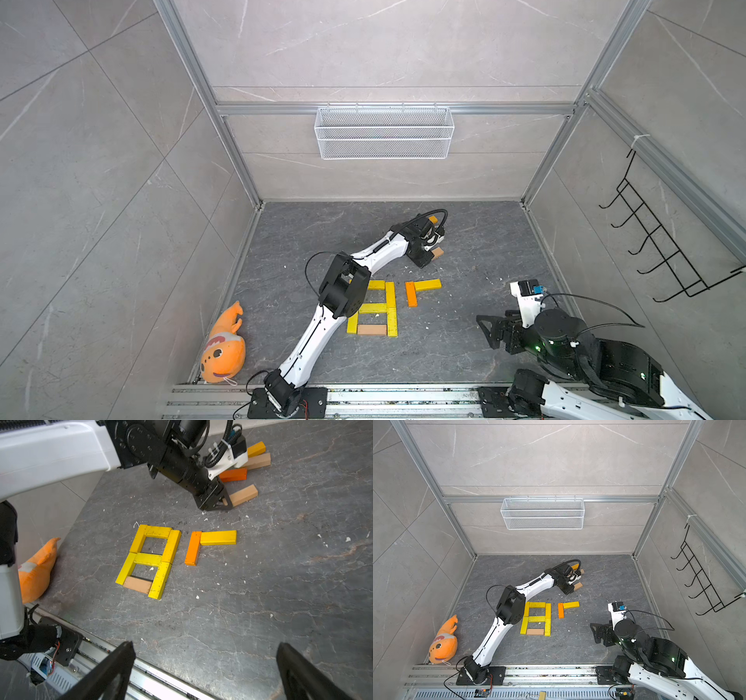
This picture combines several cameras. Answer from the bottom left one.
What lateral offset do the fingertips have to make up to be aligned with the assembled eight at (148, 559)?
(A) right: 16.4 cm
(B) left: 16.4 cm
B
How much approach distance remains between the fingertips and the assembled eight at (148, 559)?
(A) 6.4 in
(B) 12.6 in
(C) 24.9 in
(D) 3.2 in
B
